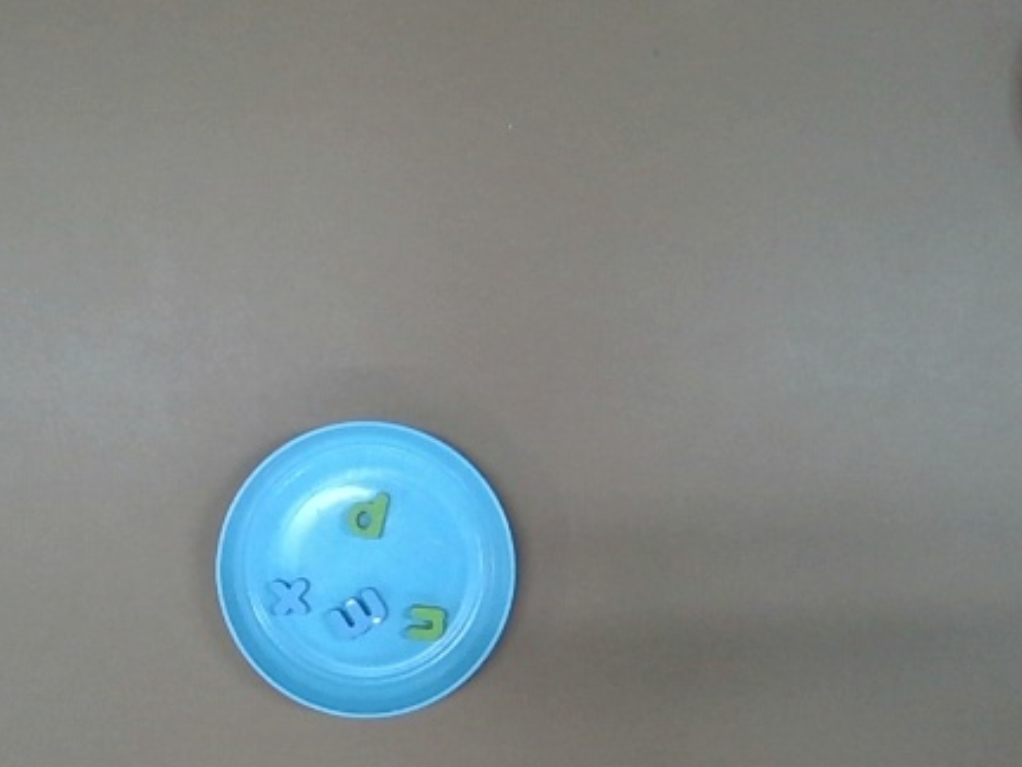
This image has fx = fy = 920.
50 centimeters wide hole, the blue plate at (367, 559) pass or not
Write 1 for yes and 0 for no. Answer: 1
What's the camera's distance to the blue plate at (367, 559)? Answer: 63.2 centimeters
